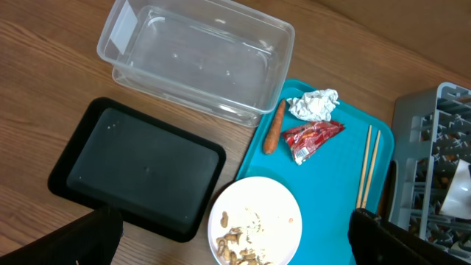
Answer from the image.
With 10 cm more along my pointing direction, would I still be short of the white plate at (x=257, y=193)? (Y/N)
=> Y
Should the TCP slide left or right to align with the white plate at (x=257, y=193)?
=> right
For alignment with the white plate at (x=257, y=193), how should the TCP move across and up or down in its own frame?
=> right by 4.3 cm; down by 24.8 cm
